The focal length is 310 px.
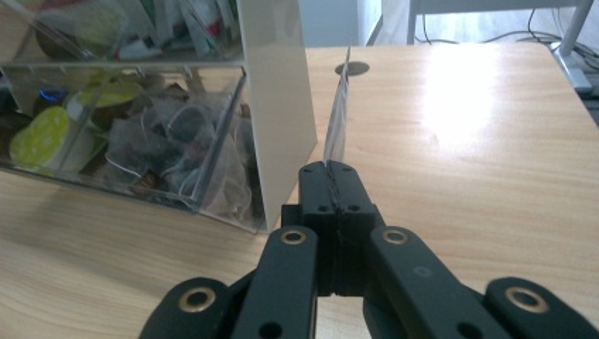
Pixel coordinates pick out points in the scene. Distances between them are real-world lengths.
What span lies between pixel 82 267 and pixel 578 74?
194.4 cm

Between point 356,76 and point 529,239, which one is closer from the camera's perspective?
point 529,239

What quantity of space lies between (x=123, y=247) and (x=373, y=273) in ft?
0.836

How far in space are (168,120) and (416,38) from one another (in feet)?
7.018

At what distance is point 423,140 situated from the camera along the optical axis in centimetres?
30.4

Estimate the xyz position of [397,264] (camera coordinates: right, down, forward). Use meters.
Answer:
(0.020, 0.019, 0.061)

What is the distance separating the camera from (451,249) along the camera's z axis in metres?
0.214

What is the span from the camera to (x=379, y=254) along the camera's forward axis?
6.6 cm

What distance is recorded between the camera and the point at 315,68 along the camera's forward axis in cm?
46.4

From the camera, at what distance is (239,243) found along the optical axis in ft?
0.803

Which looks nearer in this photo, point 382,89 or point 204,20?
point 204,20

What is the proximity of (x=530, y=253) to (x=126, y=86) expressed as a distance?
0.336 m

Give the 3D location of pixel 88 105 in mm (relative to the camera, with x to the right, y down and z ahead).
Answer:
(-173, -53, 251)

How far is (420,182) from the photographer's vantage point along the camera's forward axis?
264 mm

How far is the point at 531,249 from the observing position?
0.677ft

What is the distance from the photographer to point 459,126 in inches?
12.24

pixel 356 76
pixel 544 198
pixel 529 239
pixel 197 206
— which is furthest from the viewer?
pixel 356 76

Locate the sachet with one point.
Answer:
(339, 120)
